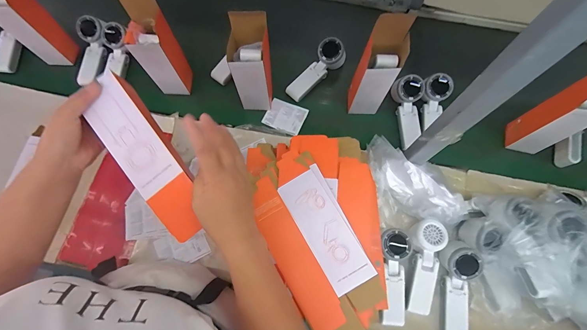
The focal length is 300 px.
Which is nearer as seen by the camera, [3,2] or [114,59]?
[3,2]

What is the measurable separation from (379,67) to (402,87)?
145 millimetres

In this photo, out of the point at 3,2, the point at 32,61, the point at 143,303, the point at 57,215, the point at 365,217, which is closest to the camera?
the point at 143,303

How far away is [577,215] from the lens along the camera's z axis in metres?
0.484

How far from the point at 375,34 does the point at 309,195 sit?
0.302 metres

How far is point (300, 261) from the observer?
427 mm

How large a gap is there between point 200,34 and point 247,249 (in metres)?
0.606

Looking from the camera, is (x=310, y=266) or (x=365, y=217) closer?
(x=310, y=266)

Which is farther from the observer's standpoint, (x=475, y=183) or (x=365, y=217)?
(x=475, y=183)

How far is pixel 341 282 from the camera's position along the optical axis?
0.403m

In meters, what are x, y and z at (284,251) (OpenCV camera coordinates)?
(-0.014, 0.127, 0.433)

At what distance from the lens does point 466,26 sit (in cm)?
75.8

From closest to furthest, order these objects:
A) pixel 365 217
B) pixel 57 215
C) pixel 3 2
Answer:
pixel 57 215 < pixel 365 217 < pixel 3 2

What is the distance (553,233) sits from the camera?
495 mm

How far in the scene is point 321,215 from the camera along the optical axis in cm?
43.4

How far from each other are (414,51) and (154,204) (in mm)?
783

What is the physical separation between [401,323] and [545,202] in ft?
1.062

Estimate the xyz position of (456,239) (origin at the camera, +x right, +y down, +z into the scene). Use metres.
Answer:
(0.312, 0.142, 0.572)

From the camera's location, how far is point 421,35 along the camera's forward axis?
804mm

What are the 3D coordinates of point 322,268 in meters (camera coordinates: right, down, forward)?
(0.040, 0.144, 0.414)

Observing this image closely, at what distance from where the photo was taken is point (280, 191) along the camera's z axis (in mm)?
453

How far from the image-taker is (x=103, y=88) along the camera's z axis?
0.383 meters

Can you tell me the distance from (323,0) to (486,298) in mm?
762
